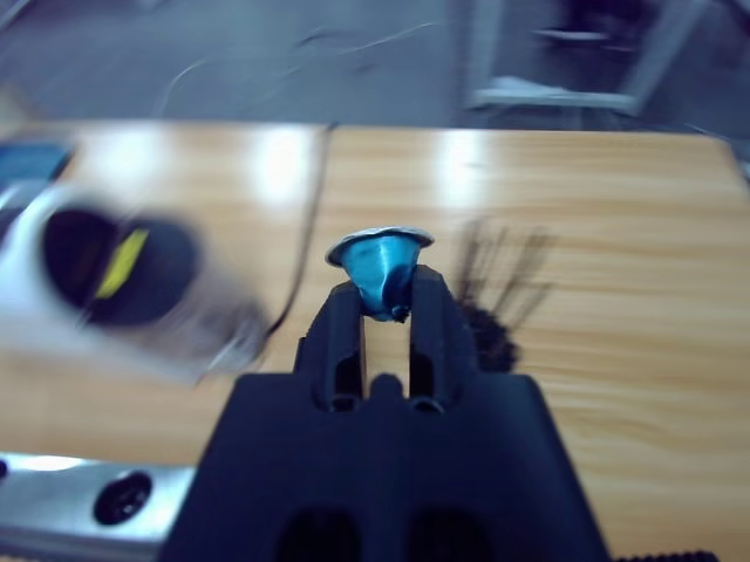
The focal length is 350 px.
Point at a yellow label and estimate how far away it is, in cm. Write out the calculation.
Position in the image: (125, 254)
Edge pixels: (106, 298), (137, 230)
Size in pixels = sqrt((137 - 106)^2 + (298 - 230)^2) = 75 px
Real size: about 5.7 cm
Depth = focal length * real size / size in pixels = 350 * 5.7 / 75 = 26.6 cm
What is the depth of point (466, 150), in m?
0.511
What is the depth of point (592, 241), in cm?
43.4
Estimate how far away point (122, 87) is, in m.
1.903
